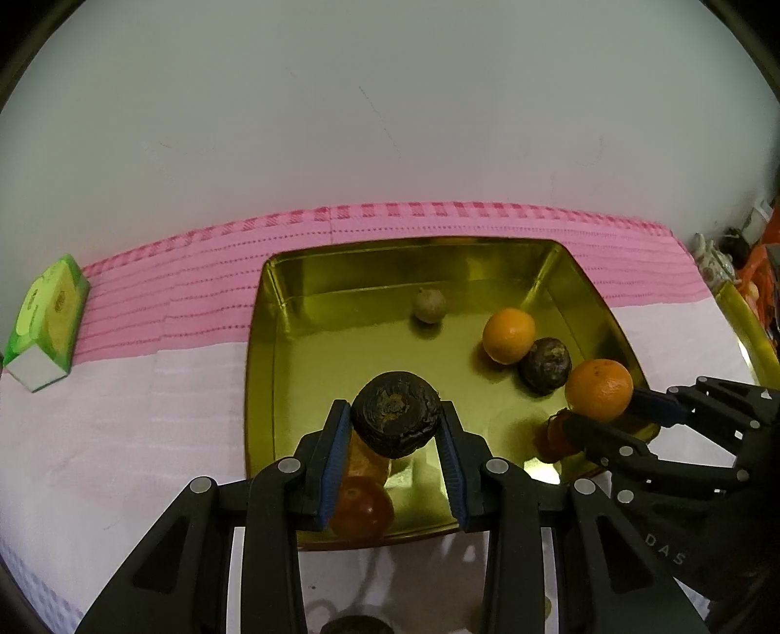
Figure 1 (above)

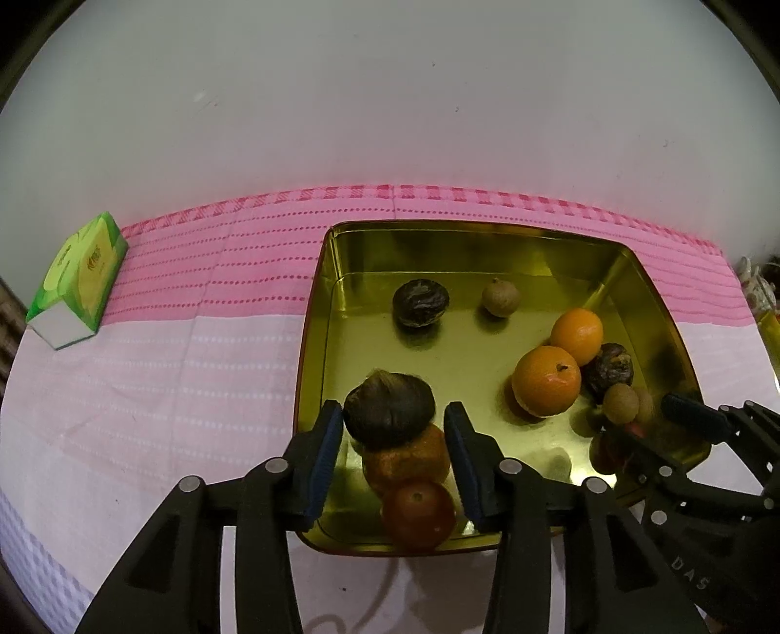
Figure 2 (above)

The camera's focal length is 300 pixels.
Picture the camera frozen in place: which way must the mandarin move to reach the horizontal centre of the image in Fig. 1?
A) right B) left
B
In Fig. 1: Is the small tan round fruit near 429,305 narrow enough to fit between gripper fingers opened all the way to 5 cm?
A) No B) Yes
B
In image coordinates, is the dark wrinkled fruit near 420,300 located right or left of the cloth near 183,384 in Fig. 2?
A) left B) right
B
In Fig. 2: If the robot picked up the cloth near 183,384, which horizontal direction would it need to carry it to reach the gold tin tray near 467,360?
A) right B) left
A
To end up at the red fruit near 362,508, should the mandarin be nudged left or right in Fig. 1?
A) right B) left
B
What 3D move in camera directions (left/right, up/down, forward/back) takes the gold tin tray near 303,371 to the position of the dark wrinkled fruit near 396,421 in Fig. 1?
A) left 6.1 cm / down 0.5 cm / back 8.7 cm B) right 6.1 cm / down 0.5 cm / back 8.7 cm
B
